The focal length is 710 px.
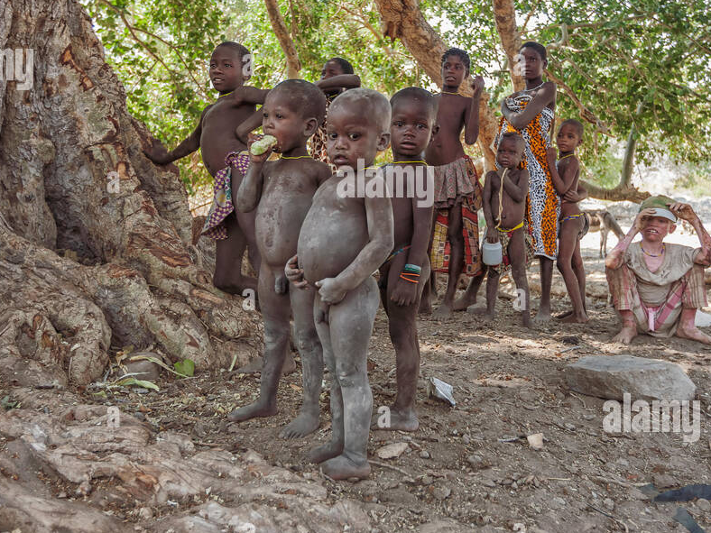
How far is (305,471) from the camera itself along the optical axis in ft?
8.83

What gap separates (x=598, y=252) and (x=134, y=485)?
12026mm

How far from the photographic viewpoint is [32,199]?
4110 mm

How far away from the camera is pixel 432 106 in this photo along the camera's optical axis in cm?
309

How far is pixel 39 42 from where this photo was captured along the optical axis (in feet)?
13.9

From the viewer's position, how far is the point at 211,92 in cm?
857

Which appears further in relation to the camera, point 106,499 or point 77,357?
point 77,357

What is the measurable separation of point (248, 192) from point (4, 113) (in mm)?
1876

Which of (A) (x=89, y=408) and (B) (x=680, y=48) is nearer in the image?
(A) (x=89, y=408)

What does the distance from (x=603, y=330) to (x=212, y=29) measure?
212 inches

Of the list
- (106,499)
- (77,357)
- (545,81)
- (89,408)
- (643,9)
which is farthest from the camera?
(643,9)

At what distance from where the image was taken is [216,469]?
8.47 ft

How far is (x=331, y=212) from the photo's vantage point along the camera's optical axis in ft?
8.88

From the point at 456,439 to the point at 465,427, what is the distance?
0.51 feet

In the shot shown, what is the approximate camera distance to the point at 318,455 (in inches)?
110

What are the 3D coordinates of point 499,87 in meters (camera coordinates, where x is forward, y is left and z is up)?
(7.57, -1.57, 1.96)

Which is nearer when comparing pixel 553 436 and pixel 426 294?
pixel 553 436

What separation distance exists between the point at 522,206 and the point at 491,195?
0.28 meters

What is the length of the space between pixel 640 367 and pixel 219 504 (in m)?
2.34

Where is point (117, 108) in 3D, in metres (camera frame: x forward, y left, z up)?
(4.58, 1.52, 1.02)

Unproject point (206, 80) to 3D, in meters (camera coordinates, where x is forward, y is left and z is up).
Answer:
(8.58, 1.81, 2.26)

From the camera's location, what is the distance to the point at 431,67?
7810mm

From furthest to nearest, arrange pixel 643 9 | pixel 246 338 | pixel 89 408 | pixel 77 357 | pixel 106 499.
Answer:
pixel 643 9
pixel 246 338
pixel 77 357
pixel 89 408
pixel 106 499
